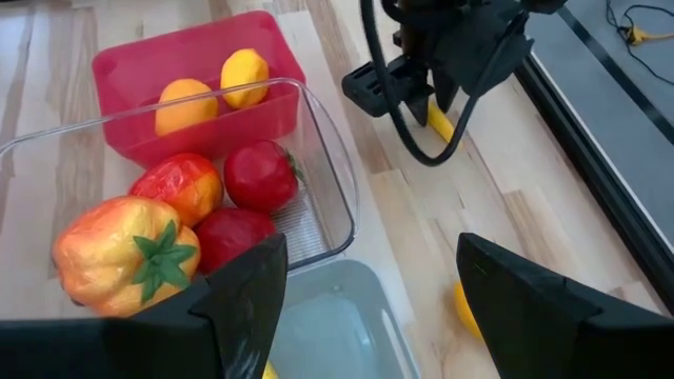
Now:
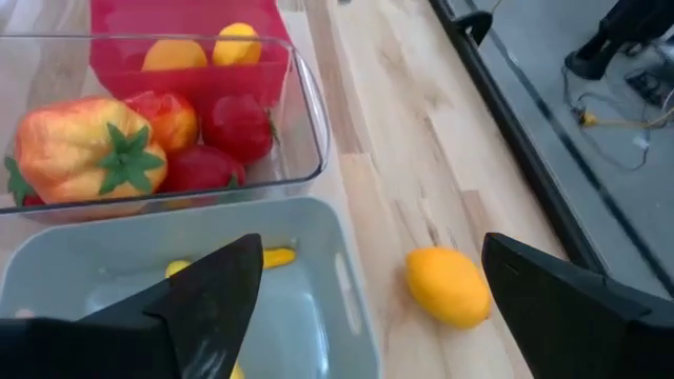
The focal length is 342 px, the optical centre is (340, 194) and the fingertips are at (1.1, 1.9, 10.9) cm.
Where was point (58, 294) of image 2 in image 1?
out of view
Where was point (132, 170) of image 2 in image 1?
[167, 268]
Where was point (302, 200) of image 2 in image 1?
[340, 263]
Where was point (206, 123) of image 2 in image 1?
[229, 181]
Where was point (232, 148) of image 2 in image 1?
[259, 204]
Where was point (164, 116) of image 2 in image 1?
[187, 189]
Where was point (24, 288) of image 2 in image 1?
out of view
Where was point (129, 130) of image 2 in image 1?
[155, 231]
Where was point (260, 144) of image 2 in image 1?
[286, 192]
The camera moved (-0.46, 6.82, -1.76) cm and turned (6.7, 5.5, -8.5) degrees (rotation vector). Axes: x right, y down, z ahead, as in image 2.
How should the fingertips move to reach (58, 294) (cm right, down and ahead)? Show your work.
In image 1: out of view, so can't triangulate
Depth by eye ≈ 22.5 cm
Right of the camera ≈ -18.8 cm
Down from the camera ≈ 6.7 cm
From the fingertips = (right, down, depth) - fingertips = (-18.8, 6.7, 22.5) - (1.1, 1.9, 10.9) = (-19.9, 4.8, 11.6) cm
Between the fingers? no
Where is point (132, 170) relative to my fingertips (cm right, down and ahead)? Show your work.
In image 1: (167, 268)
Lens distortion: small
Corrected for the turn = (167, 268) rotated by (-6.7, -5.5, 8.5) degrees = (104, 285)
Disparity in y = 285 - 170 = 115 px
Pixels from centre = 285 - 194 = 91 px
Depth = (focal length × move down - pixels from centre × move ahead) / disparity = (342 × 6.82 - 91 × (-1.76)) / 115 = (2332.44 - (-160.16)) / 115 = 2492.6 / 115 = 21.7 cm
Right of the camera = (x - centre x) × depth / focal length = (132 - 340) × 21.7 / 342 = -13.2 cm
Down from the camera = (y - centre y) × depth / focal length = (170 - 194) × 21.7 / 342 = -1.5 cm
From the fingertips = (right, down, depth) - fingertips = (-13.2, -1.5, 21.7) - (1.1, 1.9, 10.9) = (-14.3, -3.4, 10.8) cm
Between the fingers? no
